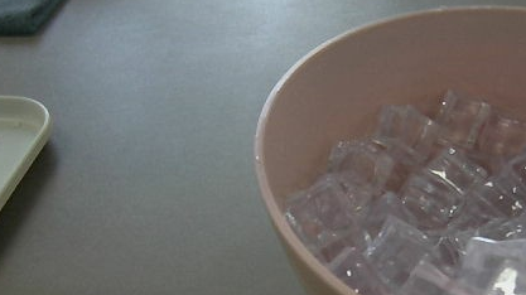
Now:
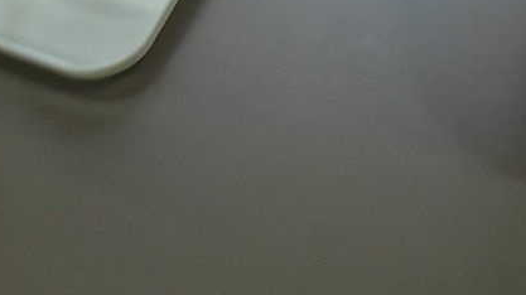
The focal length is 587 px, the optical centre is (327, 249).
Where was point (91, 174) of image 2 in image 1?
out of view
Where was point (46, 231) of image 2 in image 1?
out of view
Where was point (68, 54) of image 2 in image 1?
out of view
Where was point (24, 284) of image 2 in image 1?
out of view
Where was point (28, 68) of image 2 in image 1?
out of view
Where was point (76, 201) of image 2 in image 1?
out of view
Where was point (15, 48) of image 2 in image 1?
out of view
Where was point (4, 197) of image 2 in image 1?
out of view
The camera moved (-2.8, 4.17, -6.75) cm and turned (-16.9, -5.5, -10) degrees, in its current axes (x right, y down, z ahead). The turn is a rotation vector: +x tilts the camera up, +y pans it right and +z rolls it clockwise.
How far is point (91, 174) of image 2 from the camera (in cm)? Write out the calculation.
Same point in image 1: out of view, so can't triangulate
Estimated depth ≈ 29.4 cm
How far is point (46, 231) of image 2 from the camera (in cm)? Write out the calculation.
Same point in image 1: out of view, so can't triangulate
Estimated depth ≈ 28.3 cm
